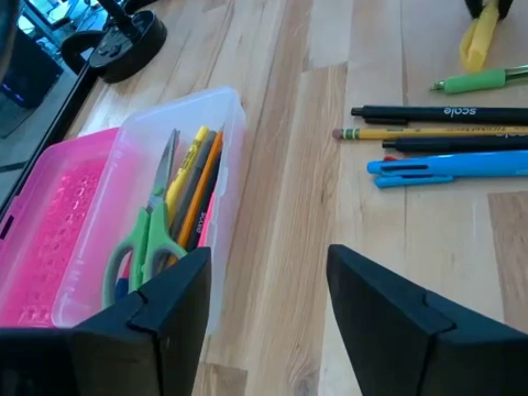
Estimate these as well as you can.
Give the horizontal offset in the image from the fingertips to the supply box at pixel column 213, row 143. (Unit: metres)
0.034 m left
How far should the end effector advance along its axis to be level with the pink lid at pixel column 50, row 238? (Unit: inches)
9.8 in
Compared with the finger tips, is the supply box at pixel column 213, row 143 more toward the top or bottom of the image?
top
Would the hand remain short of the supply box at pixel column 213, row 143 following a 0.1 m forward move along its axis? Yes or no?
yes
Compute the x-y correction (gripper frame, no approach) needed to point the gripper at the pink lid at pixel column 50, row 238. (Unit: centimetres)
21.4 cm left, 11.1 cm down
